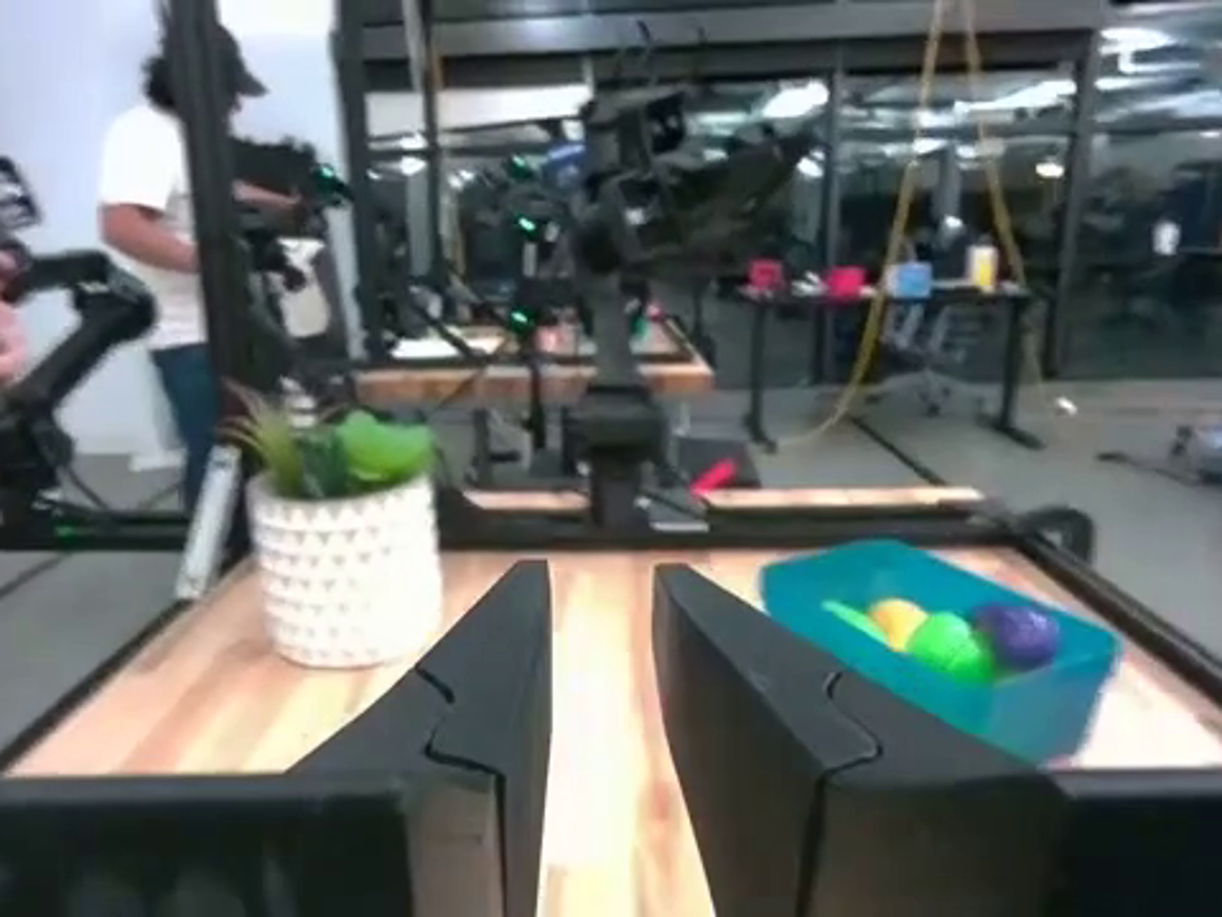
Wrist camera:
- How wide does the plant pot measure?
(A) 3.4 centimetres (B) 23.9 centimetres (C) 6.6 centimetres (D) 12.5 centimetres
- D
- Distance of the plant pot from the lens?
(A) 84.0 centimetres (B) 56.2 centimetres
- B
